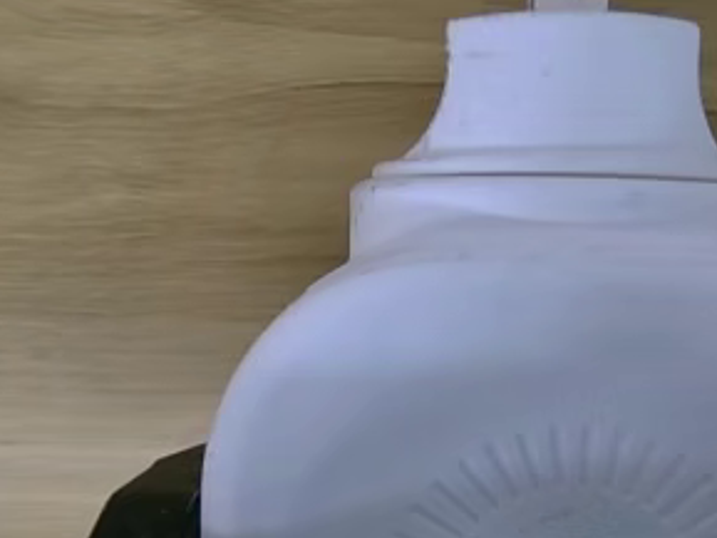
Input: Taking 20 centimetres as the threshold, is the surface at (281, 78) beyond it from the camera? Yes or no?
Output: no
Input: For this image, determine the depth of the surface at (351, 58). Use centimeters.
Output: approximately 11 centimetres
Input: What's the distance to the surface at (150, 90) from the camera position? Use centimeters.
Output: approximately 11 centimetres
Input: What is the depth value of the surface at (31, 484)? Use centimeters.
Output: approximately 12 centimetres
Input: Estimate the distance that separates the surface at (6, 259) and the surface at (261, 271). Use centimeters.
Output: approximately 3 centimetres
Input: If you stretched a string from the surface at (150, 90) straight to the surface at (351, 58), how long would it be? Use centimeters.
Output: approximately 2 centimetres
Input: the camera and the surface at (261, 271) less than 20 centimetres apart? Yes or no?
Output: yes
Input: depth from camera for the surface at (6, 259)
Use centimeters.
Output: approximately 11 centimetres
